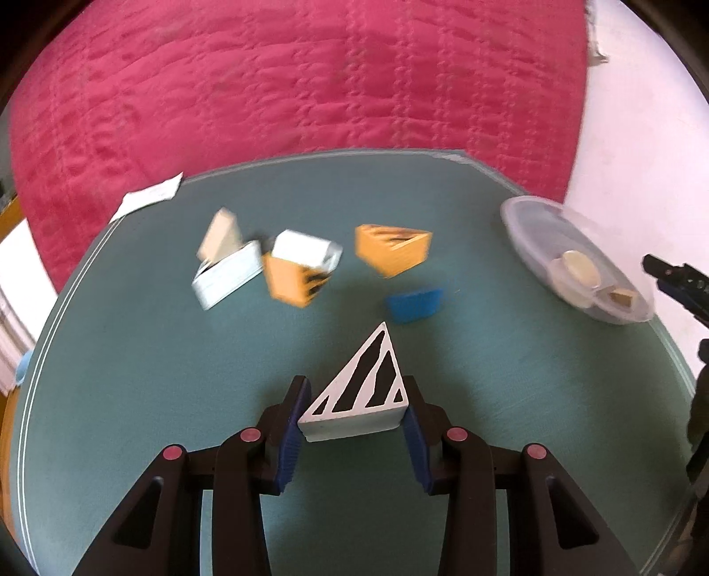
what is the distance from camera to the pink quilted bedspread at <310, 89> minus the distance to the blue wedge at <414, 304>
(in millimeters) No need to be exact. 218
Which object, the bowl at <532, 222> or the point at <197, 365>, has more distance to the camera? bowl at <532, 222>
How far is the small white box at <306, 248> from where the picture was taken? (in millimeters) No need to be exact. 196
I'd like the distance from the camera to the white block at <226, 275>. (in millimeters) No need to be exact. 193
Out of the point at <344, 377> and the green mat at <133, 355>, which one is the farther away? green mat at <133, 355>
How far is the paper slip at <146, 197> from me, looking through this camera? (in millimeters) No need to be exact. 367
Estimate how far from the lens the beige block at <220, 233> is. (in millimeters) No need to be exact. 177
